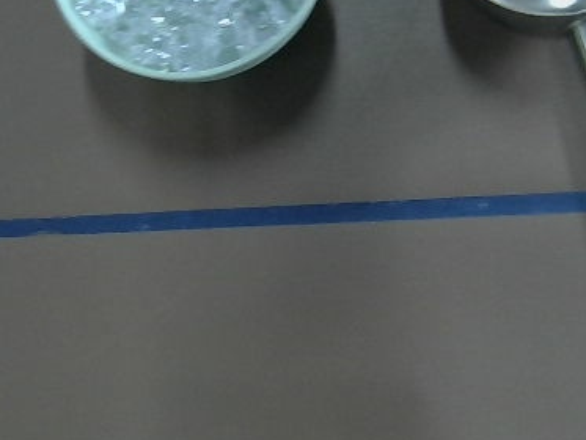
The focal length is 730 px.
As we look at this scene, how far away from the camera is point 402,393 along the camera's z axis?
1.162 ft

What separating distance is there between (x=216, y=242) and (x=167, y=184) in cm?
4.0

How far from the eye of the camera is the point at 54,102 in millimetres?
389

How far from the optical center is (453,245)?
0.36 m

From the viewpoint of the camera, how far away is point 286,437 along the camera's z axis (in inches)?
14.15

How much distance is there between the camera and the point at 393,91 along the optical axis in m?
0.37

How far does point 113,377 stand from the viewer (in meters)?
0.37

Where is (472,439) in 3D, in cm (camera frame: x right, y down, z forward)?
(8.3, 10.2, 34.9)

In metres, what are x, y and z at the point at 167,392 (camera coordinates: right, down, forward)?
(-0.063, 0.086, 0.369)

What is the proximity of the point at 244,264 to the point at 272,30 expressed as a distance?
117mm

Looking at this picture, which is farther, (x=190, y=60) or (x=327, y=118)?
(x=327, y=118)

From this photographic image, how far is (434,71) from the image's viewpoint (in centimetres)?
36.4

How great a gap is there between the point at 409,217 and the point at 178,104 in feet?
0.44

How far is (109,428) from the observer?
37.1cm

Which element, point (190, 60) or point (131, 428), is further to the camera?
point (131, 428)

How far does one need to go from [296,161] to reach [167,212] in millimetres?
72

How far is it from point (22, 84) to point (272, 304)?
18.3cm

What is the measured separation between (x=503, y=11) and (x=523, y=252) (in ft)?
0.37

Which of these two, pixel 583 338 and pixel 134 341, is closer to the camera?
pixel 583 338

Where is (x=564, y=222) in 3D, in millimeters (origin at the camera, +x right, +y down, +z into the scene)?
(129, 1, 351)

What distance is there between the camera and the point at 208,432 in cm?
36.4
